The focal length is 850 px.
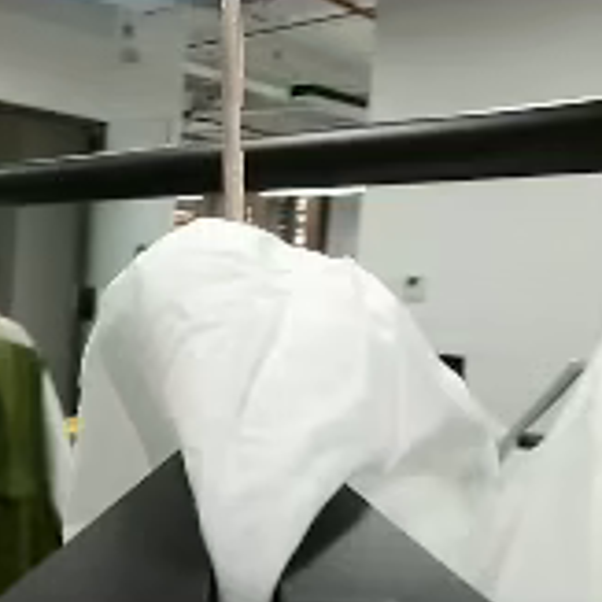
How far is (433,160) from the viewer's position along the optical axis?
1.517 feet

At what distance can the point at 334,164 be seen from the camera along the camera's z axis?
19.79 inches

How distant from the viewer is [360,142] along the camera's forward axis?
1.601 feet

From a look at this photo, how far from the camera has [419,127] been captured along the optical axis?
0.469m

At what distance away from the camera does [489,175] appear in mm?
454

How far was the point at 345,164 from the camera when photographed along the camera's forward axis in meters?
0.497

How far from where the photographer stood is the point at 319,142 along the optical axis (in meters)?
0.511
